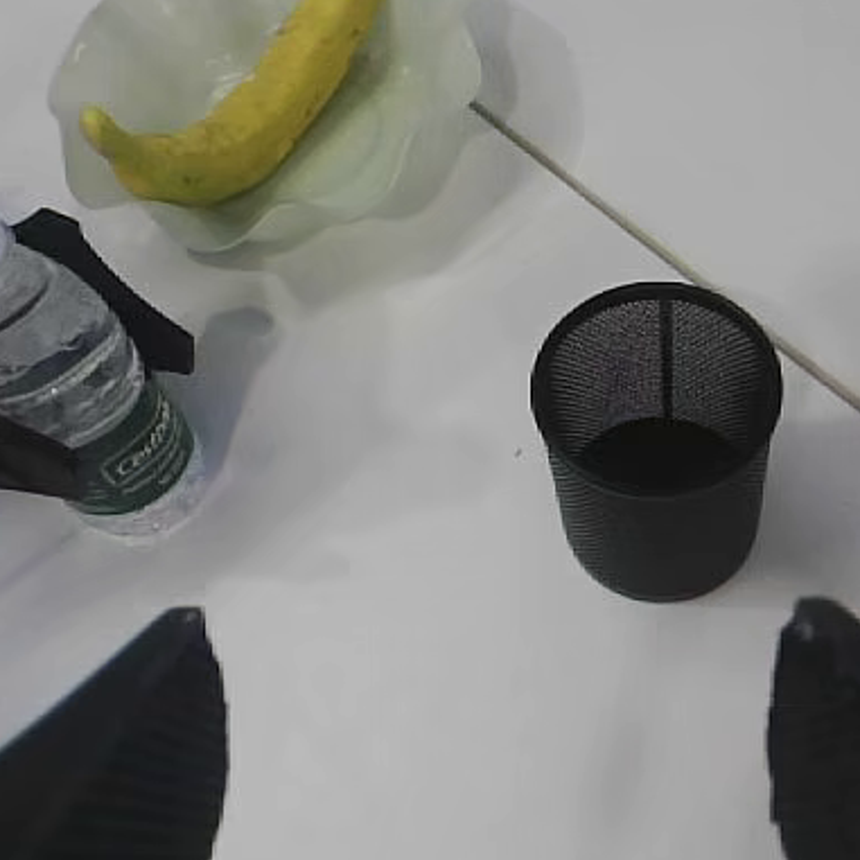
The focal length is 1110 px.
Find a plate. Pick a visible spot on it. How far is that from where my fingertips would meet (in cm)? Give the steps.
Where the fingertips would meet: pixel (488, 633), depth ≈ 12.1 cm
Plate: pixel (170, 66), depth ≈ 60.5 cm
Ahead = object depth - fingertip depth = 60.5 - 12.1 = 48.4 cm
Right of the fingertips ≈ -17.7 cm
Down from the fingertips ≈ -20.7 cm
Total distance = √(ahead² + right² + down²) = √(48.4² + (-17.7)² + (-20.7)²) = 55.5 cm
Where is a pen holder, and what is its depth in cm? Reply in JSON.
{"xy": [655, 441], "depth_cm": 46.6}
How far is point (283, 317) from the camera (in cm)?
53.8
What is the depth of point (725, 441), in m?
0.456
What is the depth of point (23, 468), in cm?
41.2
